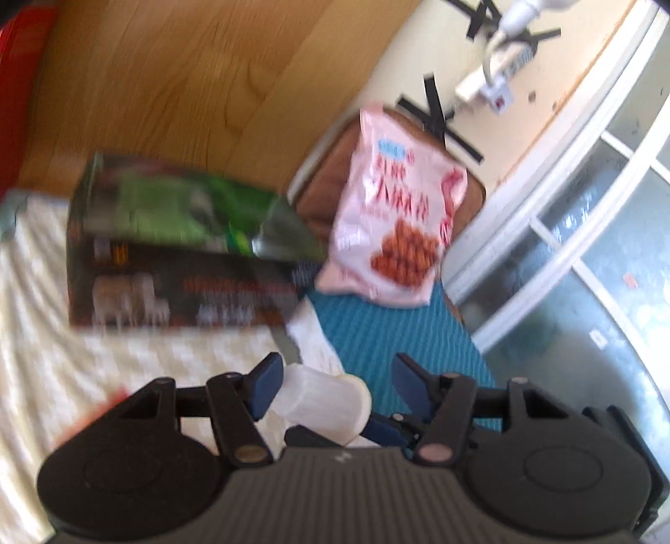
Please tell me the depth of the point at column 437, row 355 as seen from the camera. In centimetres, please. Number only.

39.0

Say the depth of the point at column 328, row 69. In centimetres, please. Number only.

27.1

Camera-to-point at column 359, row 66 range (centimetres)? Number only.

27.7

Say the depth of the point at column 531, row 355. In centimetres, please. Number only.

50.6

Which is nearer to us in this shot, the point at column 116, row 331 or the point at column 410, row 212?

point at column 116, row 331

